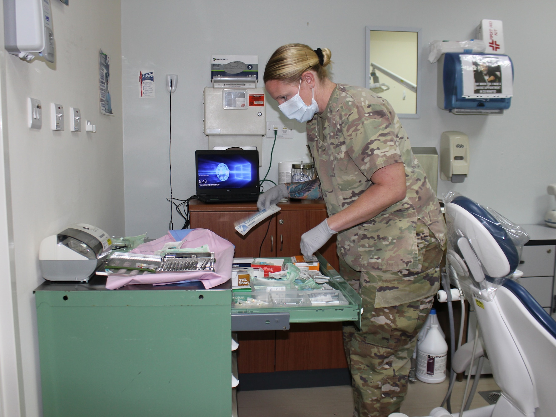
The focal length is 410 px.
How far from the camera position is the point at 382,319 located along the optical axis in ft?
4.53

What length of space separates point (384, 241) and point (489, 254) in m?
0.38

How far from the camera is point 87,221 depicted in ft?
5.69

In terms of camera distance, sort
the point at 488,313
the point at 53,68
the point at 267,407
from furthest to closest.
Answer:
1. the point at 267,407
2. the point at 53,68
3. the point at 488,313

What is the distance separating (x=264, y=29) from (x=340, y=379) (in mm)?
2111

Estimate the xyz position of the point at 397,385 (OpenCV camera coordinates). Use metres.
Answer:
(0.42, 0.63, 1.43)

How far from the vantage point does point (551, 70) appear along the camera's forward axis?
267cm

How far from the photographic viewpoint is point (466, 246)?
1158mm

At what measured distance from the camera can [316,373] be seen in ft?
7.33

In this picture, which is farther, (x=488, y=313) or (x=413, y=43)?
(x=413, y=43)

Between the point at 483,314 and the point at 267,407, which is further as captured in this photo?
the point at 267,407

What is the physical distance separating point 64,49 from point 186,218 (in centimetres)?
125

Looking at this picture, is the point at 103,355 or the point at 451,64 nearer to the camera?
the point at 103,355

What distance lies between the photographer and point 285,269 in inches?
60.7

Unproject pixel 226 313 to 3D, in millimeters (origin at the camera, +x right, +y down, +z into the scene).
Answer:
(-148, 304, 1177)

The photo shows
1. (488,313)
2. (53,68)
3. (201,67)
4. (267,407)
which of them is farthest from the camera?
(201,67)

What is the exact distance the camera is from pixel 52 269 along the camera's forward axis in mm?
1243

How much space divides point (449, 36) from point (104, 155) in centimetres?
222

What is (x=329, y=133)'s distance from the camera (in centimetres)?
143

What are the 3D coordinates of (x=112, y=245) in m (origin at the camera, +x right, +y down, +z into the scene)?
(-0.59, 0.13, 1.46)

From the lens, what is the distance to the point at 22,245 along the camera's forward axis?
118 centimetres

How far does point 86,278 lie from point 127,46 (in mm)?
1673

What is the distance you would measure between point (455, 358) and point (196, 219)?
4.37 feet
